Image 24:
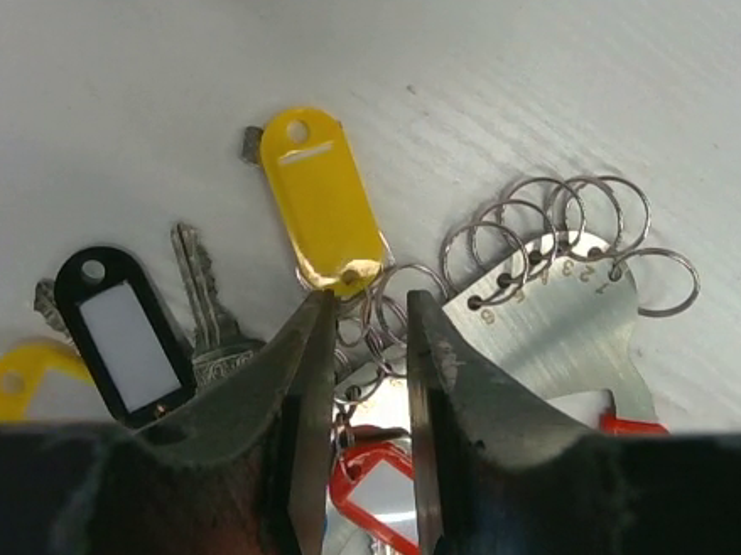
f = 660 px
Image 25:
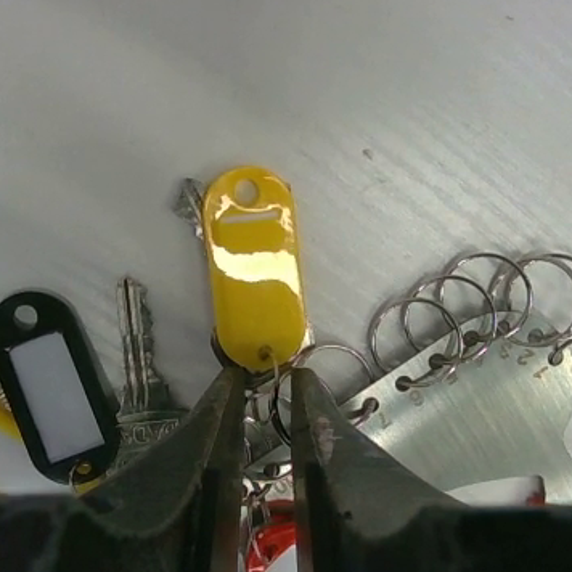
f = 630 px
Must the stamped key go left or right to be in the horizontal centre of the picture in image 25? right
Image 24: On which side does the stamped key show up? left
